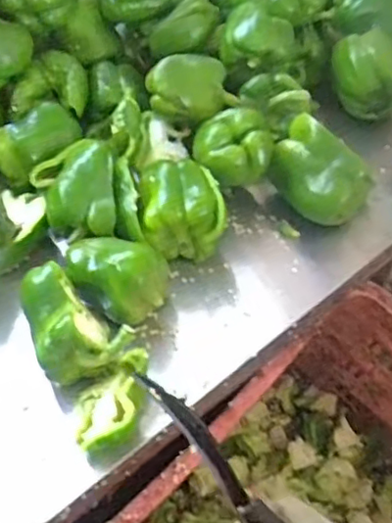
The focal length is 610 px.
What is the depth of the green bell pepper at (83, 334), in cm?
52.2
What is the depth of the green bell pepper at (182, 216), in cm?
57.4
